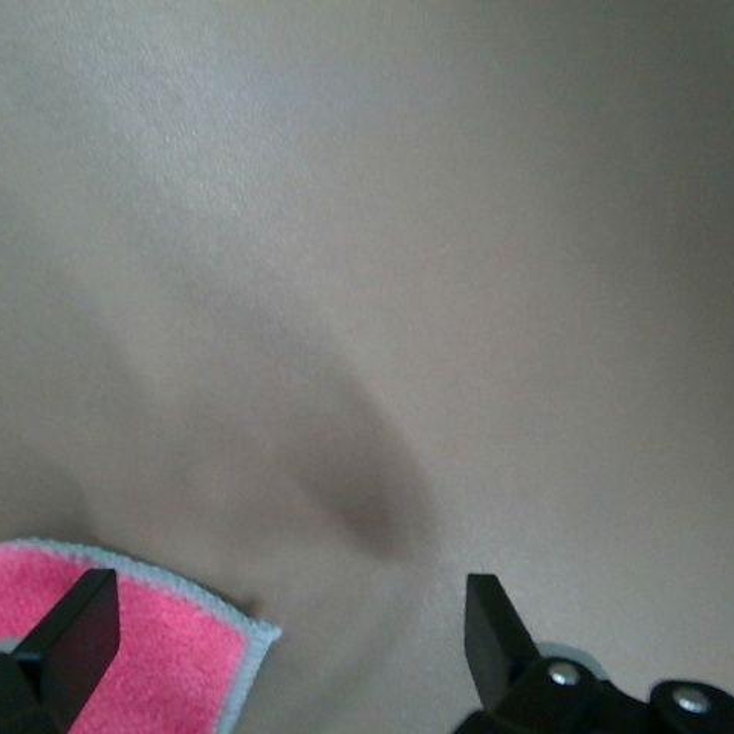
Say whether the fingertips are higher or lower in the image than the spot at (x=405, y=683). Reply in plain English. The fingertips are higher in the image.
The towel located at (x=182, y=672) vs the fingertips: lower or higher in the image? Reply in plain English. The towel located at (x=182, y=672) is lower in the image.
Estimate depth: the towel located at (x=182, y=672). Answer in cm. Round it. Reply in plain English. It's roughly 17 centimeters from the lens.
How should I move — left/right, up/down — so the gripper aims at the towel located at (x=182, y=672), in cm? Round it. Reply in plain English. Move 3 centimeters to the left and 3 centimeters down to align with the towel located at (x=182, y=672).
